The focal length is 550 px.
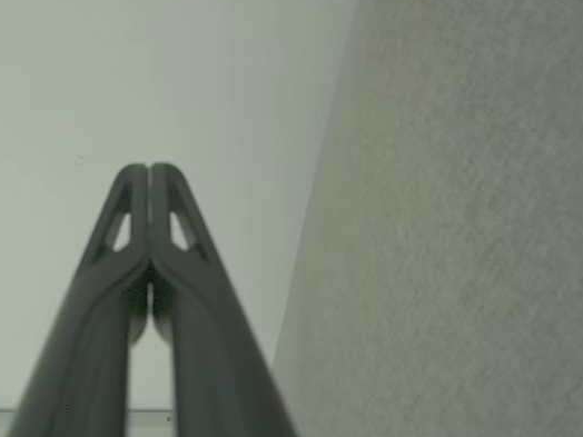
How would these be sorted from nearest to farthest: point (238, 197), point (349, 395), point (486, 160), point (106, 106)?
point (486, 160)
point (349, 395)
point (106, 106)
point (238, 197)

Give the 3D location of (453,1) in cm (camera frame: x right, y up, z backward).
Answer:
(7.0, 9.5, -25.1)

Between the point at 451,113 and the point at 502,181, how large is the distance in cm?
4.4

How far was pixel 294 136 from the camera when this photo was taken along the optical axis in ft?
2.31

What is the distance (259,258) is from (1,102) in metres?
0.43

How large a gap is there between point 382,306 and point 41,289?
59.1cm

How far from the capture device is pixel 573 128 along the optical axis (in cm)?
19.4

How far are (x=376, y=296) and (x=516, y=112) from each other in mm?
150

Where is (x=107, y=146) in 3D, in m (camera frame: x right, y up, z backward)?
(-0.229, 0.090, -0.658)

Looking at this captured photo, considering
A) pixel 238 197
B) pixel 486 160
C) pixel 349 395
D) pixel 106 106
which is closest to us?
pixel 486 160

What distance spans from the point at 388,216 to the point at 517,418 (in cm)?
12.0

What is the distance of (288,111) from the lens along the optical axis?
0.68 m

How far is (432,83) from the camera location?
0.27 meters

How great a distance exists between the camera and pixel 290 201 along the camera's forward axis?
77.1 centimetres

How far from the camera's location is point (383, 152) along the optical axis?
324 millimetres

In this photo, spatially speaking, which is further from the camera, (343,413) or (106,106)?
(106,106)

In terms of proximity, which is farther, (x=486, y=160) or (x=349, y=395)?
(x=349, y=395)

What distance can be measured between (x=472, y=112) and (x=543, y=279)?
2.79 inches

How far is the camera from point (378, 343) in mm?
339

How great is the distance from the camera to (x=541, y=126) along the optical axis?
20.6 cm

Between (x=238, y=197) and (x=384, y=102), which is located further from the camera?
(x=238, y=197)

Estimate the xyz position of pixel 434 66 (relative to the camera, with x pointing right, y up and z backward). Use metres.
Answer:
(0.065, 0.071, -0.269)

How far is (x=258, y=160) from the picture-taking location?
0.72 meters
